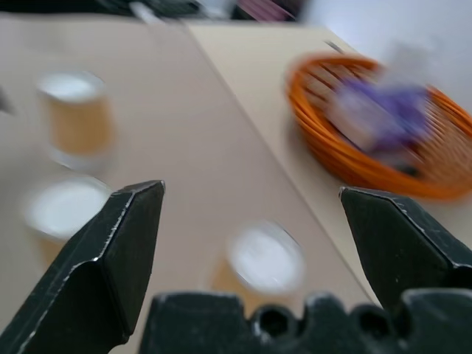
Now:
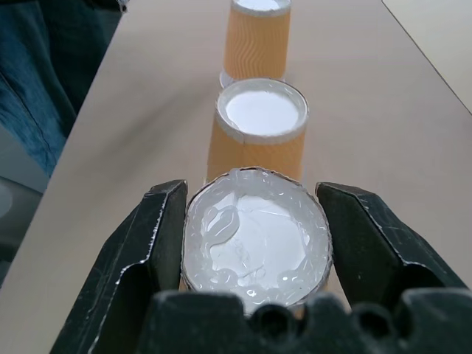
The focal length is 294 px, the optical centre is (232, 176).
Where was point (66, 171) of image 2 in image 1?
out of view
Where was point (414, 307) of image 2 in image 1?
on the gripper
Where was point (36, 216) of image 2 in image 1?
out of view
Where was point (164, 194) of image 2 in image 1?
on the gripper
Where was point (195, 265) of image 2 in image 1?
out of view
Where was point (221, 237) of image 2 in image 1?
out of view
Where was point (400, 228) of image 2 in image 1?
on the gripper
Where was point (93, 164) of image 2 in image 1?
out of view
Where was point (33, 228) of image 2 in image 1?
out of view
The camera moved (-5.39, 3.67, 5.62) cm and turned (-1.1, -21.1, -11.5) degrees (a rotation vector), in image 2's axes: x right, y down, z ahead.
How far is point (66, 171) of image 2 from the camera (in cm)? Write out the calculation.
In image 1: out of view, so can't triangulate
Depth by eye: about 23.4 cm
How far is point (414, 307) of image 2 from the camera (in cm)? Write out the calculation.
In image 1: it moves with the camera, so can't triangulate
Depth by eye: about 5.7 cm
